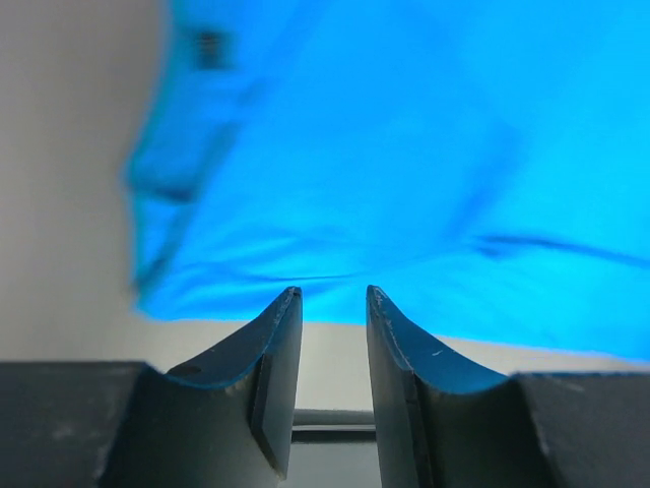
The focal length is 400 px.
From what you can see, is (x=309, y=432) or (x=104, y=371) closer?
(x=104, y=371)

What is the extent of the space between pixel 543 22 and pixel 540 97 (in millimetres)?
45

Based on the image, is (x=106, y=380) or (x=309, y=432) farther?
(x=309, y=432)

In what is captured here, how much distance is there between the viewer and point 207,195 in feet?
0.738

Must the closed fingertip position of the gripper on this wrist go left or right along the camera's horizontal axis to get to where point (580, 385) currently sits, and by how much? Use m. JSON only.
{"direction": "right", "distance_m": 0.020}

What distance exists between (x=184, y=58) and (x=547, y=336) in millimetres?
388

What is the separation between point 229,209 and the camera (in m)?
0.233

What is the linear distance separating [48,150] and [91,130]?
24 mm

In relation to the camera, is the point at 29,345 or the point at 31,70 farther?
the point at 29,345

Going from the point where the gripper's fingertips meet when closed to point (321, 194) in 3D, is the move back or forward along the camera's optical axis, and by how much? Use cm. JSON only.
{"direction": "forward", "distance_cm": 9.6}

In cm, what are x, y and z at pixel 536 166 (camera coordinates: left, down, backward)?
(-15.0, -5.7, -28.7)

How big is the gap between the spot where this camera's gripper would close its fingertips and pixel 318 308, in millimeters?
141

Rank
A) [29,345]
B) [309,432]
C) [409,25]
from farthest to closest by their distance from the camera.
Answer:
[309,432], [29,345], [409,25]

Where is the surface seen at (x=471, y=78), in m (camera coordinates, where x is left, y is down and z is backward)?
(-0.086, -0.101, -0.240)

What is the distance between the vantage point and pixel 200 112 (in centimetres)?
20.5

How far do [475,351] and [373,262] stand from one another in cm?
15.9

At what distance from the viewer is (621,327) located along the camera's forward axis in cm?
41.7

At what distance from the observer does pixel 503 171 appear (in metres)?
0.279

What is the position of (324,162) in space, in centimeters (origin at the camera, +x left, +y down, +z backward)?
(0.3, -4.9, -23.5)

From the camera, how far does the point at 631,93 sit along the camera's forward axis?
0.283m

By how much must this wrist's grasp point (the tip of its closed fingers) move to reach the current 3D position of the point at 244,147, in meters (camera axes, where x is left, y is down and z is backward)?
(0.048, -0.072, -0.069)

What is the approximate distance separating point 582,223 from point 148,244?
331 mm

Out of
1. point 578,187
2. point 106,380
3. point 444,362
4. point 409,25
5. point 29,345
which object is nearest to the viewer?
point 106,380

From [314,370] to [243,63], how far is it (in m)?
0.229

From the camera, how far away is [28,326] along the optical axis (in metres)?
0.234

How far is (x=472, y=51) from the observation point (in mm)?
233

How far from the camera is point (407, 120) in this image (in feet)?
0.787
